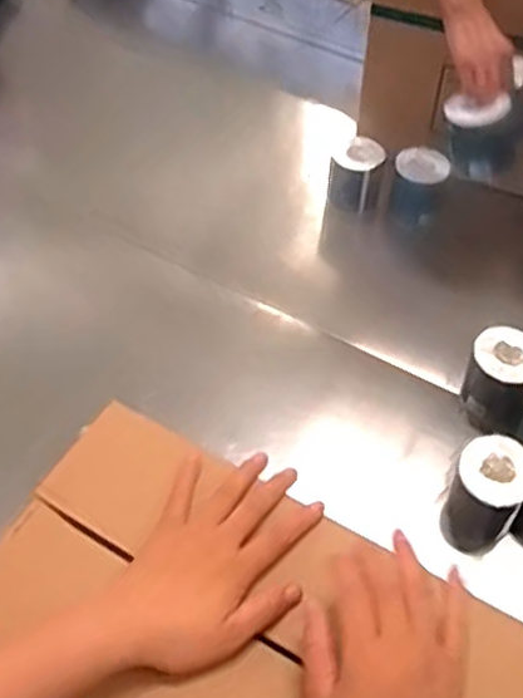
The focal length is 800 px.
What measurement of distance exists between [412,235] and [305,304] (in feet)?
0.711

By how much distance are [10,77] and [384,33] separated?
889 mm

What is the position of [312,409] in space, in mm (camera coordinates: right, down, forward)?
(79, 92, 1231)

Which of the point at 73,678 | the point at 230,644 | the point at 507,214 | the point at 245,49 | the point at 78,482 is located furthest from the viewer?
the point at 245,49

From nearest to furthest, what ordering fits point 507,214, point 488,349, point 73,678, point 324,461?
1. point 73,678
2. point 488,349
3. point 324,461
4. point 507,214

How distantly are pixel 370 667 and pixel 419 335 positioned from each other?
3.098 feet

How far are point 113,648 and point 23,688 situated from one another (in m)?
0.053

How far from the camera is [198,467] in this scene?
62.4cm

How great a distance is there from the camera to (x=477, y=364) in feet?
3.539

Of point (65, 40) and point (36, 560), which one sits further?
point (65, 40)

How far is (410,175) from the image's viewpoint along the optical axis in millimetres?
1316

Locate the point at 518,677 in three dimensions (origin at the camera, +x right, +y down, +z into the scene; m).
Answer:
(0.171, 0.216, 0.542)

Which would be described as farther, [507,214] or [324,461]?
[507,214]

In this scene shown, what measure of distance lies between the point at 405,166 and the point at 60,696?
3.411 ft

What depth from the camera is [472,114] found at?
111.0 cm

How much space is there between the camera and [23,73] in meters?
1.871

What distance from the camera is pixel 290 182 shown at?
1.344 m

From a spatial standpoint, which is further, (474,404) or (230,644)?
(474,404)

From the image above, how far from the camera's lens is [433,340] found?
4.548ft

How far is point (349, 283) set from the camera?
1359 mm

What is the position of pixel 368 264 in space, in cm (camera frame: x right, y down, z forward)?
(18.3, -14.5, 135.3)

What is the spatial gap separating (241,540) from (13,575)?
0.519 feet

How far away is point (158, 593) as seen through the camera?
1.746 ft
